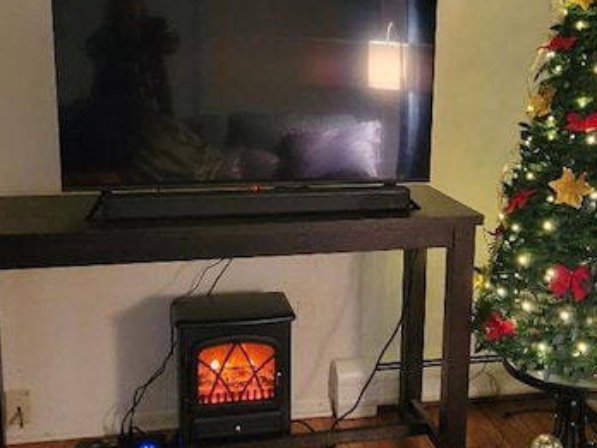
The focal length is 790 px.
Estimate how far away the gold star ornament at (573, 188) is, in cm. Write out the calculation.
Opposite edges: (549, 182), (581, 206)
True size ~ 11.0 cm
Size in pixels = sqrt((581 - 549)**2 + (206 - 182)**2) = 40 px
Depth = focal length * true size / size in pixels = 790 * 11.0 / 40 = 217.2 cm
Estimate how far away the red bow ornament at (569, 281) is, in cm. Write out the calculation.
Opposite edges: (548, 284), (587, 284)
True size ~ 11.0 cm
Size in pixels = 587 - 548 = 39 px
Depth = focal length * true size / size in pixels = 790 * 11.0 / 39 = 222.8 cm
